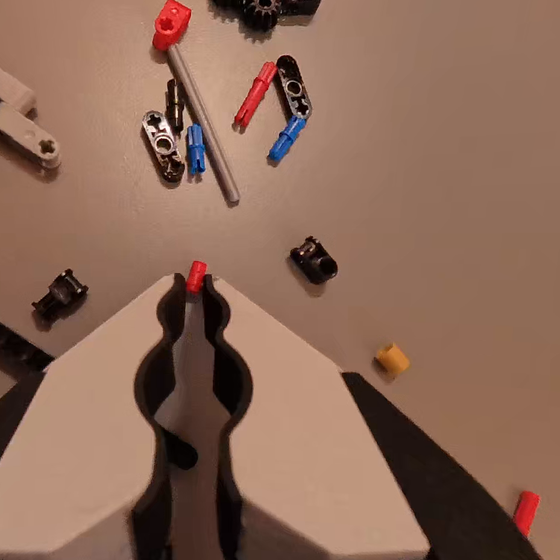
In the depth comparison of the spot at pixel (89, 59) and the spot at pixel (78, 375), the closer one is the spot at pixel (78, 375).
Going straight from the spot at pixel (89, 59) to the spot at pixel (223, 107) covers 0.047 m.
The z-distance from the camera to the spot at pixel (349, 193) is 0.179 m.
In this image, the depth of the spot at pixel (223, 107) is roughly 0.170 m.
From the look of it, the spot at pixel (191, 232) is 0.158 m from the camera.
As the crow flies, the spot at pixel (78, 375) to the spot at pixel (349, 193) is 0.120 m.
Seen from the camera, the spot at pixel (454, 451) lies at a depth of 0.171 m.
The camera is separated from the spot at pixel (359, 364) by 0.167 m.
